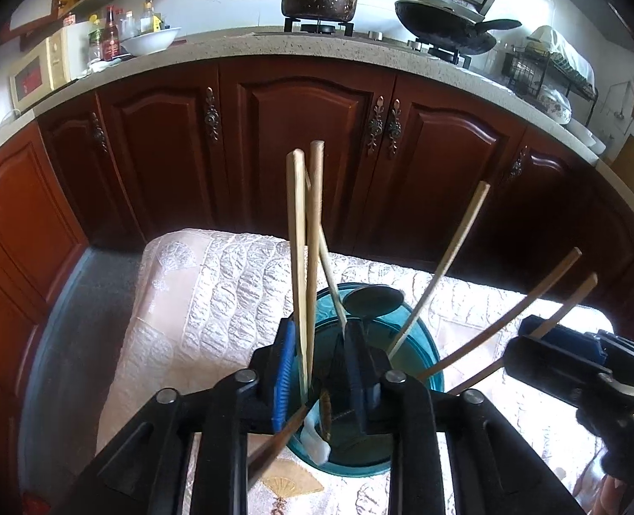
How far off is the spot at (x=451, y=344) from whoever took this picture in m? 0.277 meters
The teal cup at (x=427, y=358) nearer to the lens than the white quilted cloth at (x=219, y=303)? yes
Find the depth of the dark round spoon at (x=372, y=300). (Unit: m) 0.158 meters
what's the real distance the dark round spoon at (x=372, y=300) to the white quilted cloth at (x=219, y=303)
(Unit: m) 0.186 meters
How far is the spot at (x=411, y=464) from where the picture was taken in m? 0.044 meters
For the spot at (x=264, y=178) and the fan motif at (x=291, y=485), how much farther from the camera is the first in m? 0.508 meters
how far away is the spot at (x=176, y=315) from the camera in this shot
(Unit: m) 0.259 meters
